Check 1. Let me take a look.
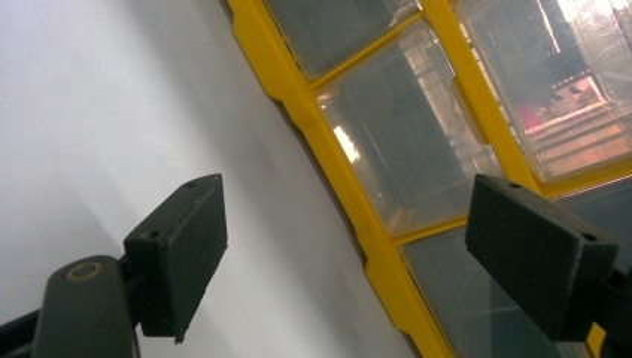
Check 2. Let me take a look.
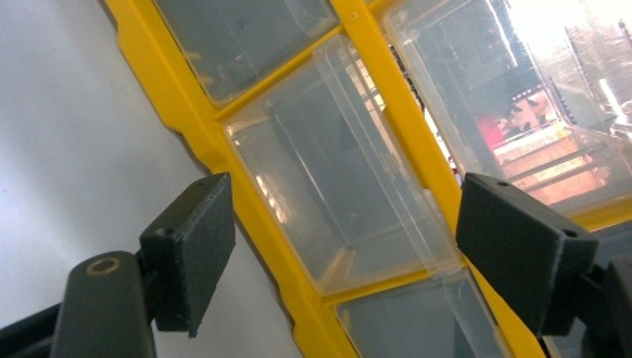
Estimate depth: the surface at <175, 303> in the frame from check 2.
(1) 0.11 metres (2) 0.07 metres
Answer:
2
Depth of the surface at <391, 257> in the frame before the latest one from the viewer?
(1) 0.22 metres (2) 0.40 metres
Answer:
1
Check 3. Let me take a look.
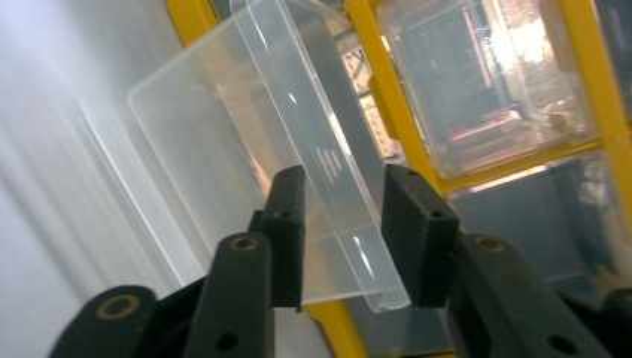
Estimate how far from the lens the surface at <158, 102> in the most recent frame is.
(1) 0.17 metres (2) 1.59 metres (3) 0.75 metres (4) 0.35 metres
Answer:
1
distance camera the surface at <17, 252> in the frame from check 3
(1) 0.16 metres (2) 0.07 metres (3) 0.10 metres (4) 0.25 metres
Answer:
3
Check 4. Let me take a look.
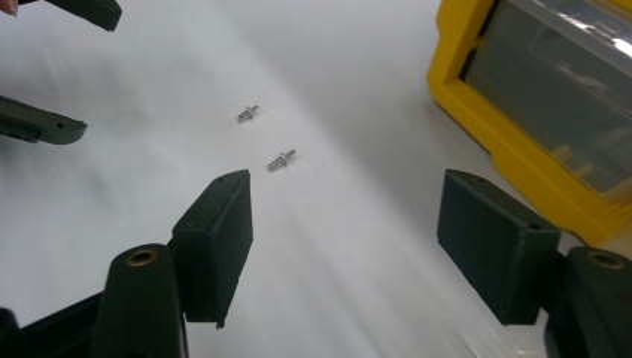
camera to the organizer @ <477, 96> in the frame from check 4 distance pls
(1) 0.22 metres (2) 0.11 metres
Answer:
1
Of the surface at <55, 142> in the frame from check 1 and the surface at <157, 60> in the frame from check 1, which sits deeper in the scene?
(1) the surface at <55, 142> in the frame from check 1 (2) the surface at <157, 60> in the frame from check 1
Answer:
2
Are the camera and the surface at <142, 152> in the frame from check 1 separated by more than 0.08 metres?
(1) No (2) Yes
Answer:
2
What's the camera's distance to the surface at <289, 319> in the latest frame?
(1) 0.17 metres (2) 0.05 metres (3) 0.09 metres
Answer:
1
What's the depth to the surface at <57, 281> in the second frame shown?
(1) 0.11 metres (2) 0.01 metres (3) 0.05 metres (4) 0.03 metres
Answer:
1
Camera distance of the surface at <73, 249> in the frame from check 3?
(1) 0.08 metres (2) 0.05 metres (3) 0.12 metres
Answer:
3
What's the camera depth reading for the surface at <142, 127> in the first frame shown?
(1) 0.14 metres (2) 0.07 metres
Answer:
1
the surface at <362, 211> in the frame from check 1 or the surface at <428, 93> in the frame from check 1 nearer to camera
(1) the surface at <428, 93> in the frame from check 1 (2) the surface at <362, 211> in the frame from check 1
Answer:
1
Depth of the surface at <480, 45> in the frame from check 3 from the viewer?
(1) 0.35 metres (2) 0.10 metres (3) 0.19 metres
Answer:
3
